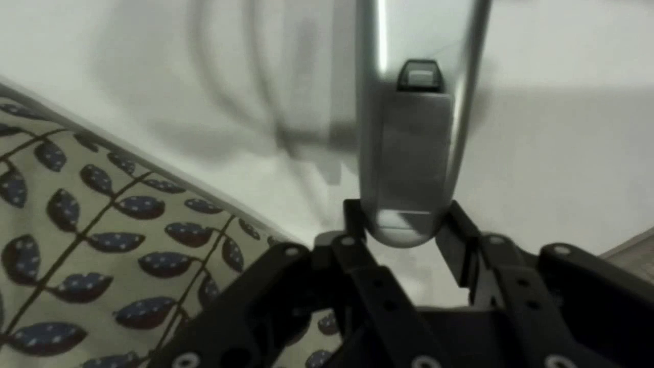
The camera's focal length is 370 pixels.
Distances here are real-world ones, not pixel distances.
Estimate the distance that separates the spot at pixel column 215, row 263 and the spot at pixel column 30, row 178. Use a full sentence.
Taking depth into account, the spot at pixel column 215, row 263 and the spot at pixel column 30, row 178 are 80 millimetres apart.
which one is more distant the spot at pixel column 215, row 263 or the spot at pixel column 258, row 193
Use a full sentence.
When the spot at pixel column 215, row 263 and the spot at pixel column 258, row 193 are compared by camera distance, the farther is the spot at pixel column 258, row 193.
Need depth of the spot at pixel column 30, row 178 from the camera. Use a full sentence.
The camera sees the spot at pixel column 30, row 178 at a depth of 149 millimetres.
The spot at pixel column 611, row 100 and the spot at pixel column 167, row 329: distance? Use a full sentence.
The segment joining the spot at pixel column 611, row 100 and the spot at pixel column 167, row 329 has a length of 228 millimetres.
